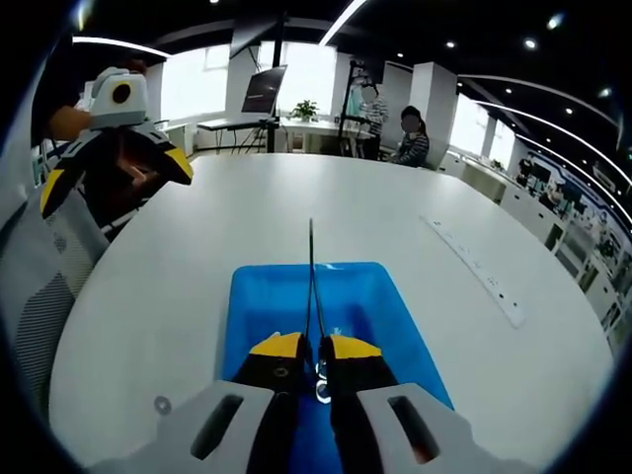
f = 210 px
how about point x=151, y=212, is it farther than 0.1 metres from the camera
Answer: Yes
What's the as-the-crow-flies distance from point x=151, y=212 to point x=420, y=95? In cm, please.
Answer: 467.6 centimetres
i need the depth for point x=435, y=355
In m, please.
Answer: 0.152 metres
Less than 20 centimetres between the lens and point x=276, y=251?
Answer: No
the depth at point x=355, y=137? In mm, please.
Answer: 2070 millimetres
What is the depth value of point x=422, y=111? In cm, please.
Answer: 314.2 centimetres
